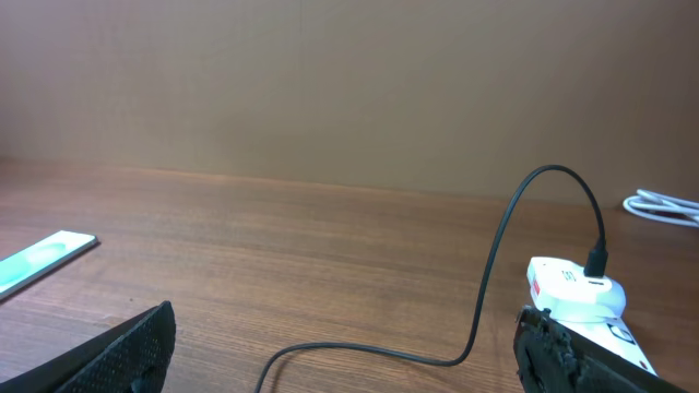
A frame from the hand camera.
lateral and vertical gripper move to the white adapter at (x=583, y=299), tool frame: Right by 20.2 centimeters, down by 13.4 centimeters.
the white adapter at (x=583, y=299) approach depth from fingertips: 16.5 centimeters.
